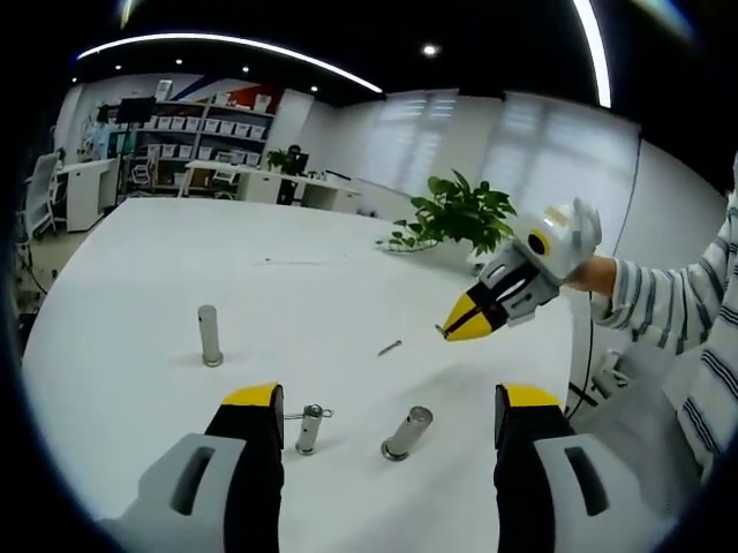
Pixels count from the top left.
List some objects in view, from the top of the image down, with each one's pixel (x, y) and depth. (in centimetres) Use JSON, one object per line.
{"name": "white storage bin", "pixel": [238, 157], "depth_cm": 358.0}
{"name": "green potted plant", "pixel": [275, 158], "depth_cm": 267.1}
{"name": "white desk", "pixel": [256, 186], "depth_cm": 232.6}
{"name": "green potted plant", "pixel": [459, 212], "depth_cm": 79.8}

